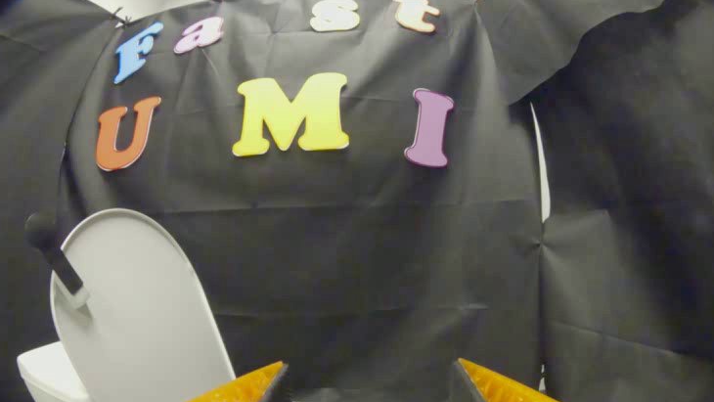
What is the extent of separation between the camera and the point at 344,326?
1.032 metres

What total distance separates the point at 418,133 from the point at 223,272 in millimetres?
859

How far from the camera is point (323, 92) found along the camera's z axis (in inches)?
40.71

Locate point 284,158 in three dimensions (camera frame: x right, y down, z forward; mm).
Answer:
(-243, -166, 1033)

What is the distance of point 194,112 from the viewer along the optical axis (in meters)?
1.023

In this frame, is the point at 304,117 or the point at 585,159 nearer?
the point at 585,159

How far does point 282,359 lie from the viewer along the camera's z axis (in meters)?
1.014

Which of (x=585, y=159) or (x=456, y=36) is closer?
(x=585, y=159)

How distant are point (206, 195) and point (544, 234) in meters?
1.146

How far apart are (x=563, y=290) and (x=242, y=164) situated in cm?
113.4

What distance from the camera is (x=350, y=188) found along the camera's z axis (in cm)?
103.9

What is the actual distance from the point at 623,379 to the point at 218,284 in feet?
4.315

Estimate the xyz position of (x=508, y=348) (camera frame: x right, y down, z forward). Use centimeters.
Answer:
(51.8, 56.5, 87.3)

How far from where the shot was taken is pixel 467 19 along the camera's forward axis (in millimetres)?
971

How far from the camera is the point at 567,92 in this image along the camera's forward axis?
67.4 centimetres

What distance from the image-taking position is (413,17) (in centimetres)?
96.3

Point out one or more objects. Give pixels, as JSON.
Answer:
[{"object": "round knob", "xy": [53, 254]}, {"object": "white tank", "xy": [50, 381]}, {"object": "toilet lid", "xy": [138, 318]}]
